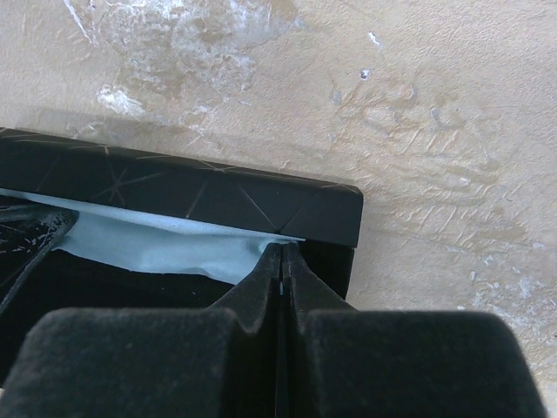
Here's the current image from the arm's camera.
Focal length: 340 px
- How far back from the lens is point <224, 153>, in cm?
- Close to 14.8 centimetres.
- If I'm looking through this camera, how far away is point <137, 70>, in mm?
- Roughly 144 millimetres from the viewpoint.
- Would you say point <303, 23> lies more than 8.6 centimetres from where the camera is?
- Yes
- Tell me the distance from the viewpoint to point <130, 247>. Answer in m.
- 0.155 metres, roughly.
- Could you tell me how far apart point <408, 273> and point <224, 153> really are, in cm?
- I get 9.7 centimetres.
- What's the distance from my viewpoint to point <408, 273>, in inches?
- It's roughly 6.0 inches from the lens.
